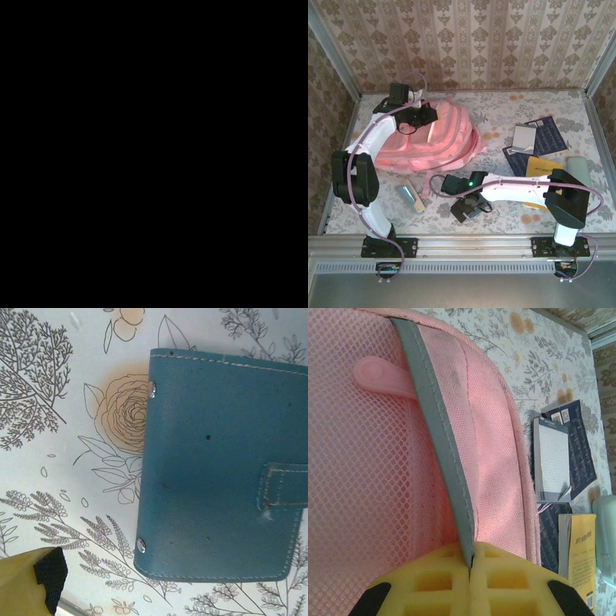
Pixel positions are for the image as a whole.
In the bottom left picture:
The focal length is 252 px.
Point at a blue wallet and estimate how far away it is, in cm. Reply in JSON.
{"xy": [228, 469], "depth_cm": 11.1}
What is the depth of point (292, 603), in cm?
15.6
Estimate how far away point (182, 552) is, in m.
0.120
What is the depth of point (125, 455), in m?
0.123
